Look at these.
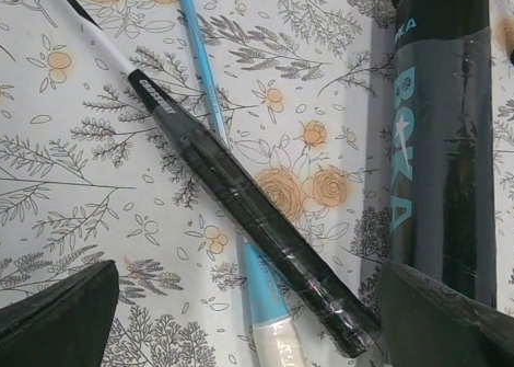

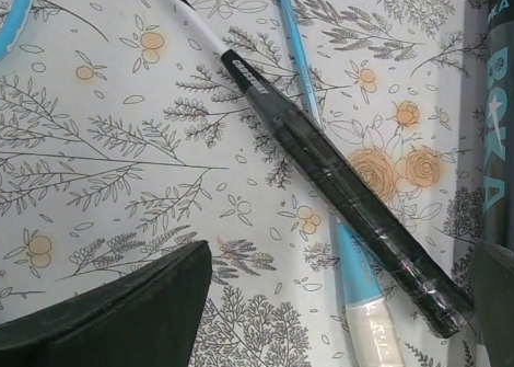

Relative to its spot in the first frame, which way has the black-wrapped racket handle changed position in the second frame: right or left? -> right
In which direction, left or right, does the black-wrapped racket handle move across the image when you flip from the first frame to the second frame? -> right
